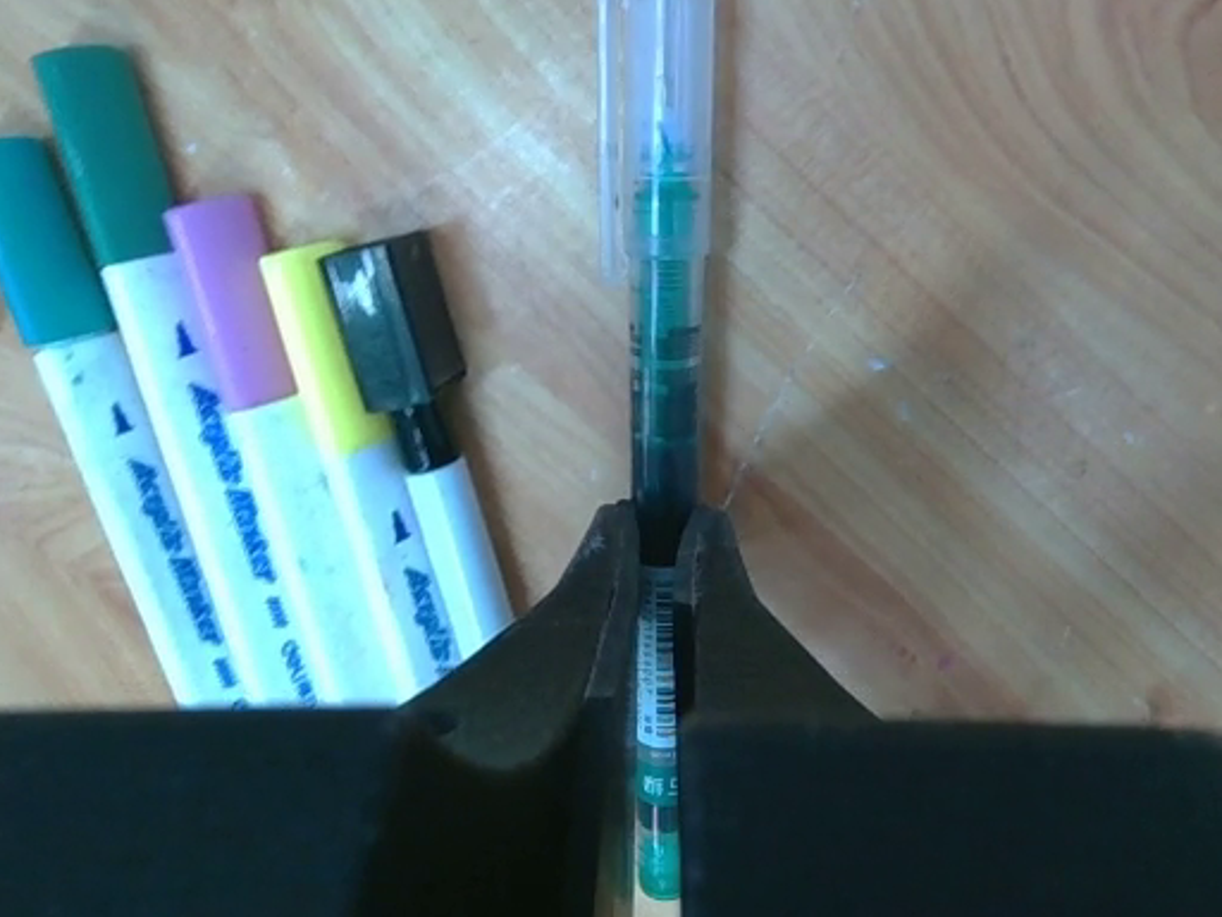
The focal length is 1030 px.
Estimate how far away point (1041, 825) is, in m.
0.03
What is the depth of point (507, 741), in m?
0.07
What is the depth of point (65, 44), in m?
0.15
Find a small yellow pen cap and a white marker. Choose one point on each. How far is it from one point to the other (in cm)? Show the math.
Small yellow pen cap: pixel (344, 428), depth ≈ 14.9 cm
White marker: pixel (8, 177), depth ≈ 14.9 cm
Difference in the image plane ≈ 6.2 cm
Depth difference = 14.9 - 14.9 = 0.0 cm
Straight-line distance = sqrt(difference in the image plane^2 + depth difference^2) = sqrt(6.2^2 + 0.0^2) = 6.2 cm
